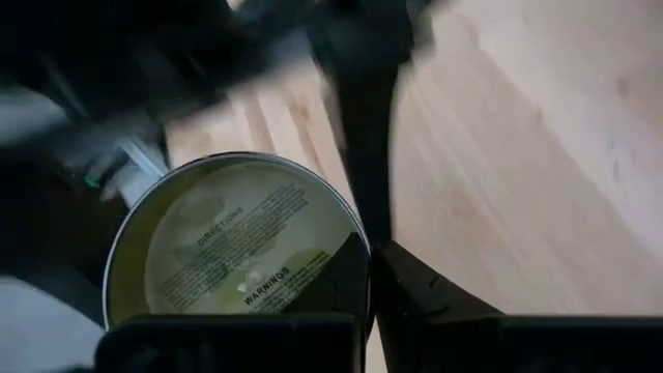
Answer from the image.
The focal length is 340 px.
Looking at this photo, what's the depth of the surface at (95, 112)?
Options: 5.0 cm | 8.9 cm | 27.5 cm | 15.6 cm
8.9 cm
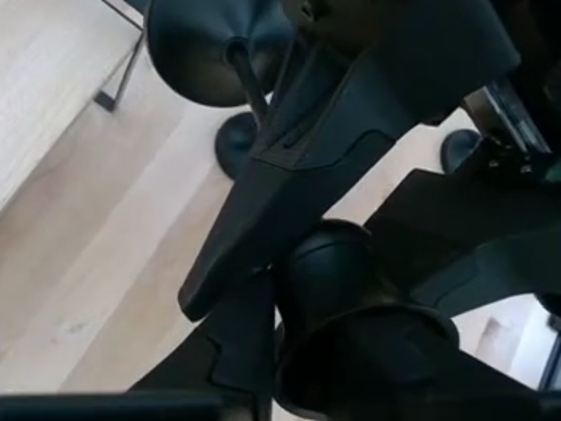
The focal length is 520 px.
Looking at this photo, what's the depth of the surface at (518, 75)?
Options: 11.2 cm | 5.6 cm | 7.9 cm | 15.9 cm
11.2 cm
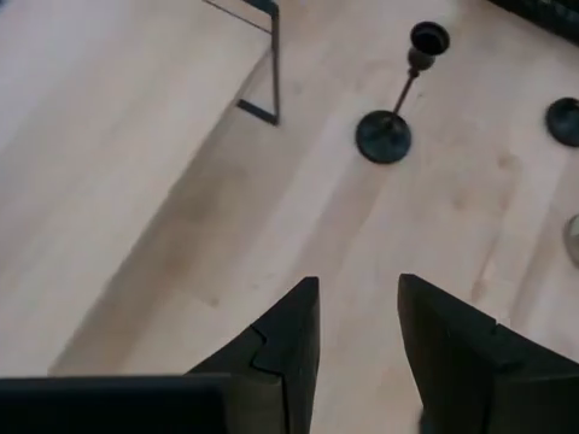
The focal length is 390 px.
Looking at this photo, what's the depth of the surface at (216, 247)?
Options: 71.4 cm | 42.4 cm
42.4 cm
